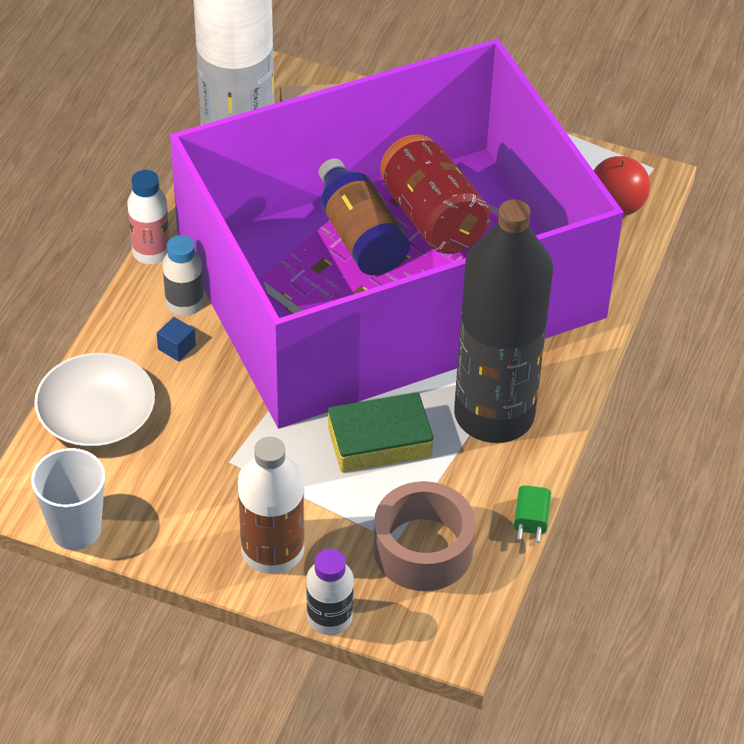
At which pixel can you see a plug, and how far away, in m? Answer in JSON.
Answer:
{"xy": [532, 510], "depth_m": 2.204}

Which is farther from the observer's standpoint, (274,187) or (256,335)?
(274,187)

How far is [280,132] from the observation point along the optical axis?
2.399 m

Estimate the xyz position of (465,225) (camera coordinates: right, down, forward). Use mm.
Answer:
(101, -159, 2319)

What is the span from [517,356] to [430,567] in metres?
0.234

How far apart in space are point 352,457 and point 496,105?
0.504 meters

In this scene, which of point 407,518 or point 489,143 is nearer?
point 407,518

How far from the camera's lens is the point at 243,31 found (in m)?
2.391

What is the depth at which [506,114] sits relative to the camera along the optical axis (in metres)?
2.479

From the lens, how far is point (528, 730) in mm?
3149

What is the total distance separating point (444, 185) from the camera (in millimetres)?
2312

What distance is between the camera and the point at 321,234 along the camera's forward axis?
2.418 metres

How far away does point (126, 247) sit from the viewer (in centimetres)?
375.3

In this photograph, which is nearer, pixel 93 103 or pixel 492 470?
pixel 492 470

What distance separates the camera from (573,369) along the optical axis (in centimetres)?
235.8

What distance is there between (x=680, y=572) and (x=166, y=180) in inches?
47.11

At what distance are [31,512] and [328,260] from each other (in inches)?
17.46

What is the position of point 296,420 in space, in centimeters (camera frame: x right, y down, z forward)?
(-8.1, 5.2, 229.9)
